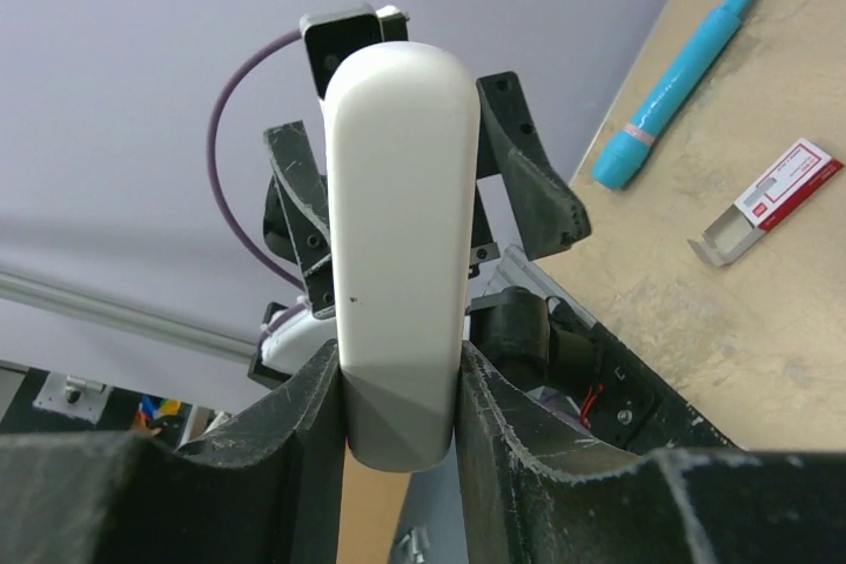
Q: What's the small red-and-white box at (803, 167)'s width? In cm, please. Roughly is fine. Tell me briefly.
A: The small red-and-white box at (803, 167): about 4 cm.
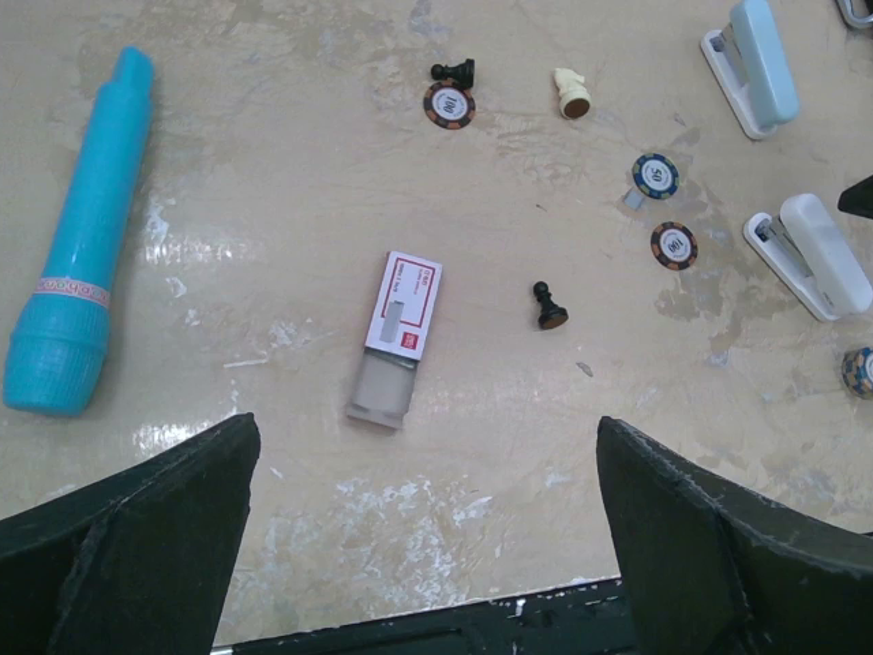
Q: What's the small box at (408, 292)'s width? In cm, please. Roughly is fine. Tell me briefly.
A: The small box at (408, 292): about 4 cm.
